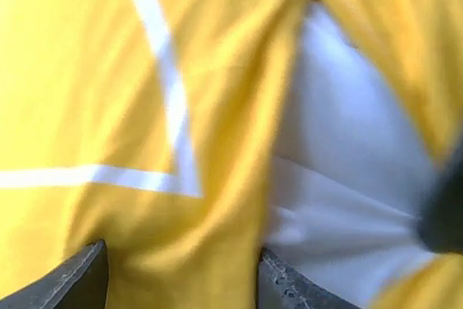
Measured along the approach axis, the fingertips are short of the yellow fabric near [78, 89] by 1.5 in.
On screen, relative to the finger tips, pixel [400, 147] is higher.
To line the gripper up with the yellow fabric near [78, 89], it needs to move 1.3 in to the left.
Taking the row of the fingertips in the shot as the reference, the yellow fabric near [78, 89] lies above it.
